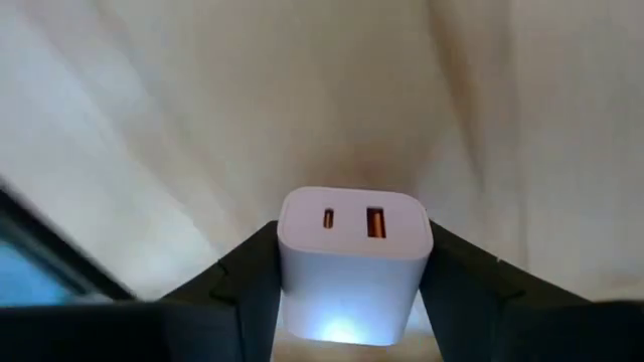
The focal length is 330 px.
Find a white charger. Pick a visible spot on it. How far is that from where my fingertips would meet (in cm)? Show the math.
Where the fingertips would meet: pixel (352, 234), depth ≈ 10.9 cm
White charger: pixel (354, 263), depth ≈ 8.2 cm
Ahead = object depth - fingertip depth = 8.2 - 10.9 = -2.7 cm
Right of the fingertips ≈ -0.2 cm
Down from the fingertips ≈ 0.3 cm
Total distance = sqrt(ahead^2 + right^2 + down^2) = sqrt((-2.7)^2 + (-0.2)^2 + 0.3^2) = 2.7 cm
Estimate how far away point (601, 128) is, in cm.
9.2
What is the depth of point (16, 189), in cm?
13.4
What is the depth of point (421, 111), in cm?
9.5
